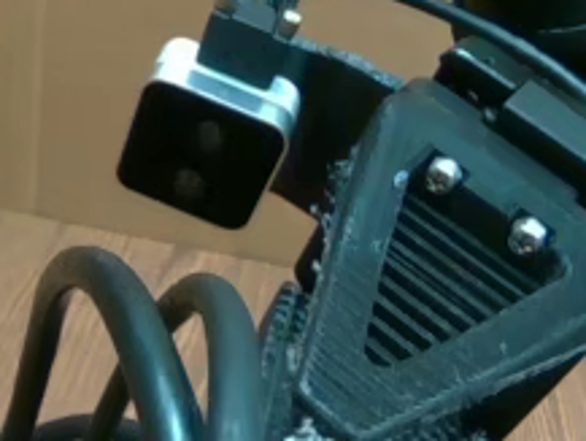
Would you say pixel (533, 239) lies more than 350 mm from where the camera is? Yes or no?
Answer:
no
Give me the depth of pixel (311, 74). Use millimetres. Number only.
Answer:
236
Which is closest to the camera between pixel (436, 404) and pixel (101, 242)?
Answer:
pixel (436, 404)
Find the depth of pixel (31, 277). Use millimetres. Number only.
Answer:
839
